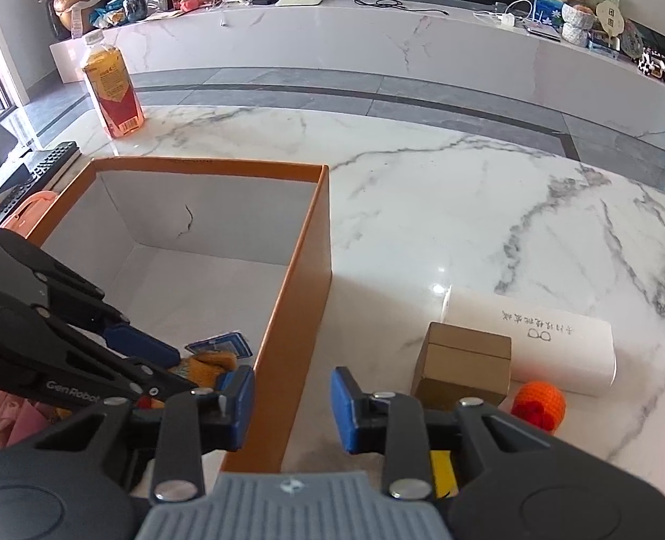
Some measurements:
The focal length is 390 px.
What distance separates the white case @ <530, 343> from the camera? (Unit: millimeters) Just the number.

276

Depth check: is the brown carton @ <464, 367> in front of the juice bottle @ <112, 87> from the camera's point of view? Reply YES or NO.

YES.

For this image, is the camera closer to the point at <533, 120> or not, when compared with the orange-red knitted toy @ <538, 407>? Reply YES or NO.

NO.

